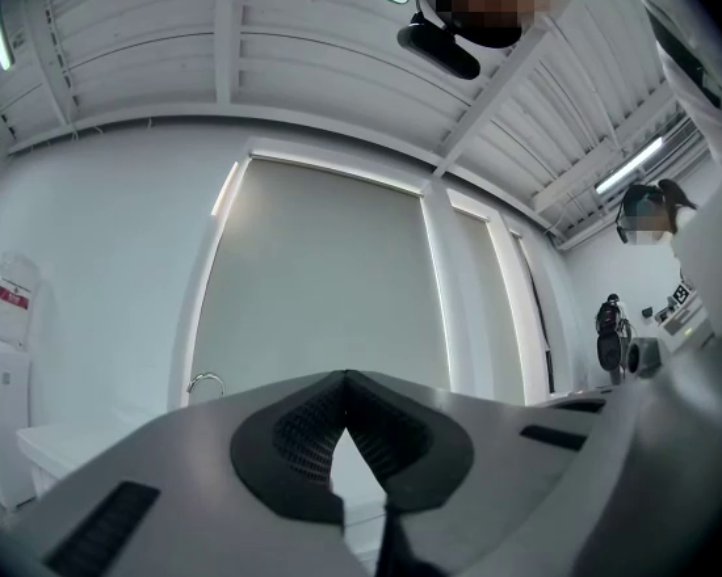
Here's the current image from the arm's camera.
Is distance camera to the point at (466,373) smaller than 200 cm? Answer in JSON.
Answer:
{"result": true}
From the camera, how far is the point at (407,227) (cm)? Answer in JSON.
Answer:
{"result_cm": 155.5}
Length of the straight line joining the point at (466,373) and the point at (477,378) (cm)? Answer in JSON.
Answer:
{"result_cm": 7.4}
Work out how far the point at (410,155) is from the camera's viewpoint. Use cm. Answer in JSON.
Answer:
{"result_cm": 150.9}
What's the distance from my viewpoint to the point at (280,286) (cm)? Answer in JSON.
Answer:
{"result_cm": 103.3}
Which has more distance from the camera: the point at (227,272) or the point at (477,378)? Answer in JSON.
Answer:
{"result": "point at (477,378)"}
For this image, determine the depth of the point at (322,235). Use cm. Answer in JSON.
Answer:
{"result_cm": 123.7}
